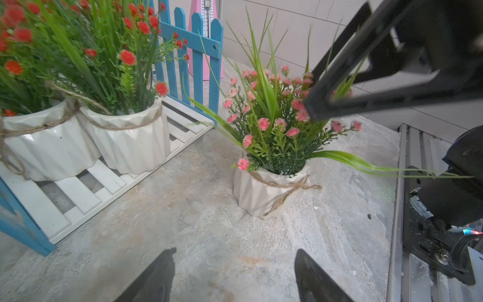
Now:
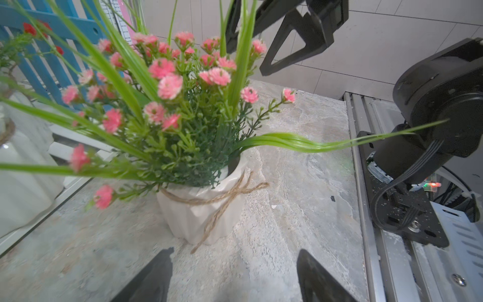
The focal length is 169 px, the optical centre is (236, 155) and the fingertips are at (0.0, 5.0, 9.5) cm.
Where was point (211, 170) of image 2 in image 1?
[287, 164]
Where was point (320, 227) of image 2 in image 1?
[354, 235]
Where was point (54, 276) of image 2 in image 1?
[164, 207]
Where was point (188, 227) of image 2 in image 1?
[257, 201]
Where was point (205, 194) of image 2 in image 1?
[280, 180]
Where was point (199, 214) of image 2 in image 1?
[270, 193]
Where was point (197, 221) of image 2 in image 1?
[266, 198]
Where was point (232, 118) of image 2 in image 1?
[315, 134]
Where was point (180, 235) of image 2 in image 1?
[245, 206]
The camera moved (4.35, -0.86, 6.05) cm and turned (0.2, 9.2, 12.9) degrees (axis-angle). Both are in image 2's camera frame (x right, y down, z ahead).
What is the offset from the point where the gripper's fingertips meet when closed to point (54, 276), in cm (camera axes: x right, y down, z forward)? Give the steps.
Same point in image 1: (164, 207)
Lens distortion: small
Corrected for the turn = (164, 207) rotated by (-0.2, -9.2, -12.9) degrees = (145, 231)
Disparity in x = 145 − 54 = 91 px
Pixels from centre = 145 − 236 = -91 px
Depth = (focal length × move right − pixels from centre × move ahead) ÷ disparity = (169 × 4.35 − (-91) × 6.05) ÷ 91 = (735.15 − (-550.55)) ÷ 91 = 1285.7 ÷ 91 = 14.1 cm
Right of the camera ≈ -15.3 cm
Down from the camera ≈ 9.5 cm
Offset = (right, down, depth) − fingertips = (-15.3, 9.5, 14.1) − (0.0, 5.0, 9.5) = (-15.3, 4.5, 4.6) cm
Between the fingers? no
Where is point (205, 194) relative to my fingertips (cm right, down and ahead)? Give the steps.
Same point in image 1: (280, 180)
Lens distortion: small
Corrected for the turn = (280, 180) rotated by (-0.2, -9.2, -12.9) degrees = (257, 173)
Disparity in x = 257 − 205 = 52 px
Pixels from centre = 257 − 236 = 21 px
Depth = (focal length × move right − pixels from centre × move ahead) ÷ disparity = (169 × 4.35 − 21 × 6.05) ÷ 52 = (735.15 − 127.05) ÷ 52 = 608.1 ÷ 52 = 11.7 cm
Right of the camera = (x − centre x) × depth ÷ focal length = (205 − 236) × 11.7 ÷ 169 = -2.1 cm
Down from the camera = (y − centre y) × depth ÷ focal length = (194 − 155) × 11.7 ÷ 169 = 2.7 cm
Offset = (right, down, depth) − fingertips = (-2.1, 2.7, 11.7) − (0.0, 5.0, 9.5) = (-2.1, -2.3, 2.2) cm
Between the fingers? no
